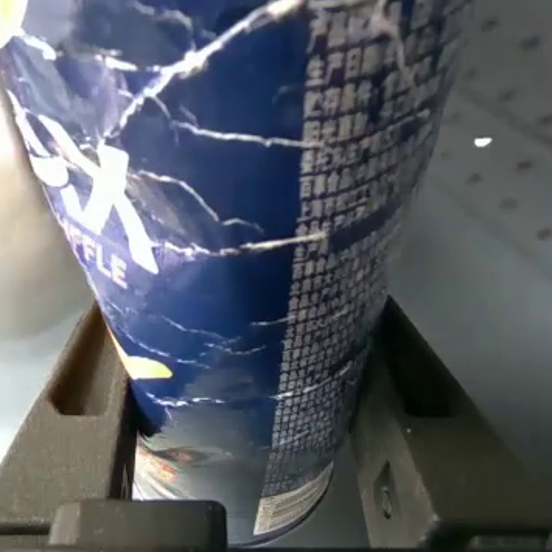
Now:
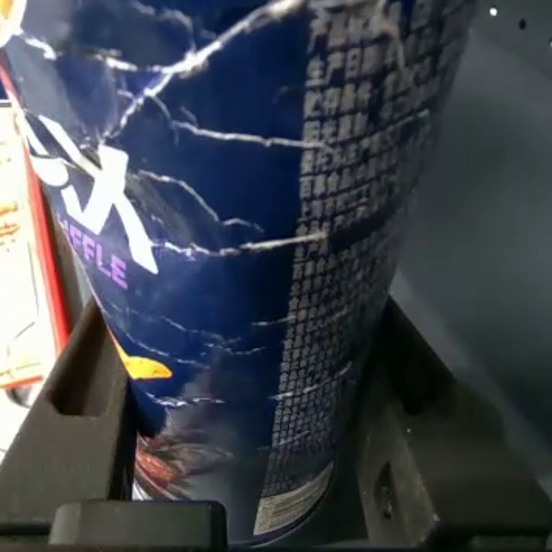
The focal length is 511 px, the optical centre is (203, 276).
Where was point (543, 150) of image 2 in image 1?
[410, 233]
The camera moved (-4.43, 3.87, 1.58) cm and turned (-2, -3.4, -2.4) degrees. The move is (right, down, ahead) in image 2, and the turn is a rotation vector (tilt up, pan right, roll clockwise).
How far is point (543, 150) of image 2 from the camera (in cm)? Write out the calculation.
Match in image 1: (410, 233)
Lens distortion: small
Corrected for the turn = (410, 233) rotated by (2, 3.4, 2.4) degrees = (449, 223)
Parallax in x = 449 − 543 = -94 px
Pixels from centre = 449 − 203 = 246 px
Depth = (focal length × move right − pixels from centre × move ahead) / parallax = (511 × (-4.43) − 246 × 1.58) / (-94) = (-2263.73 − 388.68) / (-94) = -2652.41 / (-94) = 28.2 cm
